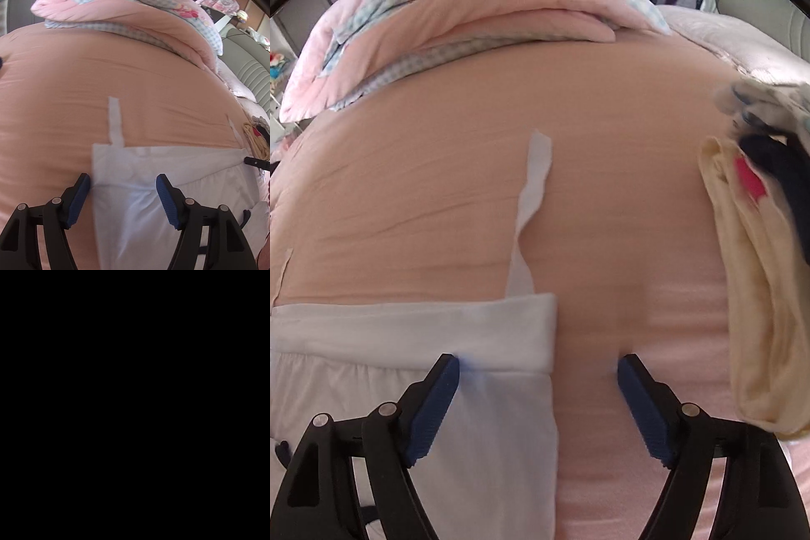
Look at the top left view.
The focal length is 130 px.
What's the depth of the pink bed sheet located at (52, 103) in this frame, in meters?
~0.130 meters

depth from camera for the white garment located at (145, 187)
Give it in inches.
~4.5 inches

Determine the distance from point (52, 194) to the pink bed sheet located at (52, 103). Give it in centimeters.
~10.7 centimeters

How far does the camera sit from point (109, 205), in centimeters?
~9.4 centimeters

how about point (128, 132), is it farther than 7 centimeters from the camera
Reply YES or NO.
YES

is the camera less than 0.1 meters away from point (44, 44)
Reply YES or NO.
NO

